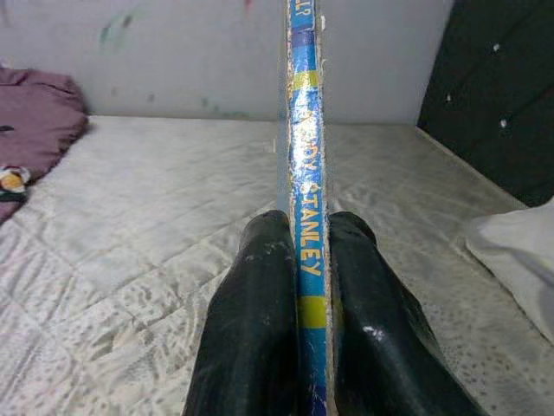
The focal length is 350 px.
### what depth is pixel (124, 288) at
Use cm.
57.7 centimeters

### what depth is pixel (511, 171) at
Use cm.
95.7 centimeters

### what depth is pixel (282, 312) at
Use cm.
6.0 centimeters

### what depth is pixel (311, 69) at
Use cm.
9.9 centimeters

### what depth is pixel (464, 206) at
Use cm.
89.4 centimeters

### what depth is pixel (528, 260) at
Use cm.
59.1 centimeters

